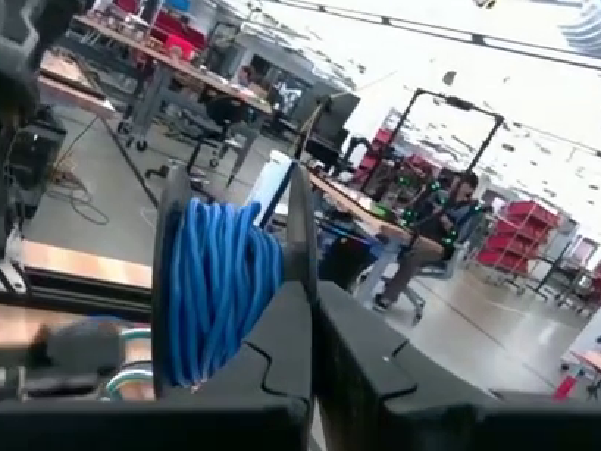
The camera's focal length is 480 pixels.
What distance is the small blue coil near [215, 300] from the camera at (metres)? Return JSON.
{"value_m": 0.12}

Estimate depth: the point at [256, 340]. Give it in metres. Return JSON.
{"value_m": 0.07}

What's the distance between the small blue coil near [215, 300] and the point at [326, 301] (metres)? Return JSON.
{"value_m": 0.04}

